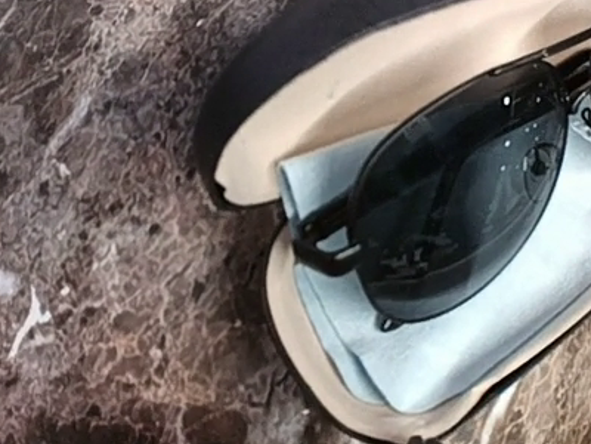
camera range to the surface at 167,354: 11 centimeters
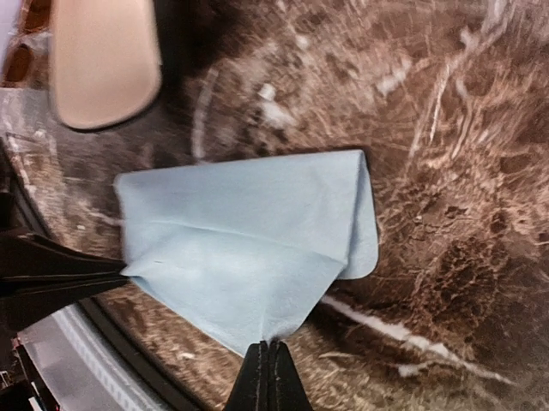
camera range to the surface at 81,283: 13 centimeters
